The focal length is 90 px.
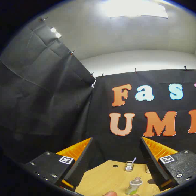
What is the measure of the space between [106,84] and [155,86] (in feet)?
2.167

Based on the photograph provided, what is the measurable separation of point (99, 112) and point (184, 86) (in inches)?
44.34

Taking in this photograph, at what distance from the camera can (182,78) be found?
72.5 centimetres

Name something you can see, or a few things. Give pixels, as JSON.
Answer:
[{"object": "white wall", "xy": [140, 60]}, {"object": "bright ceiling light panel", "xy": [136, 9]}, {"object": "wooden table", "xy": [107, 177]}]

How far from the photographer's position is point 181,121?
54.4 cm

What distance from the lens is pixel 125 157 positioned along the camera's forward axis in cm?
67.7

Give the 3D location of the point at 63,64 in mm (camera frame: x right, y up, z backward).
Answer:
(-405, 421, -869)

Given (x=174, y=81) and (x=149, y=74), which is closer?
(x=174, y=81)

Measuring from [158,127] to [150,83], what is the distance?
0.613m

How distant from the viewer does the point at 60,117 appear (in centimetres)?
79.0

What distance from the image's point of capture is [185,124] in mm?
507

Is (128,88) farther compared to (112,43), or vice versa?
(112,43)

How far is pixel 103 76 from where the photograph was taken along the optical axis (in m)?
1.396

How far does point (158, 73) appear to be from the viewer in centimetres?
95.4

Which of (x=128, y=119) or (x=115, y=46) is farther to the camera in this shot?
(x=115, y=46)

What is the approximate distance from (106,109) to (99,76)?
753 millimetres

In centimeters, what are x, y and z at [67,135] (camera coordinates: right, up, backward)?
(-33.7, -42.2, -81.5)

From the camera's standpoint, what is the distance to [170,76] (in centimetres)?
83.9
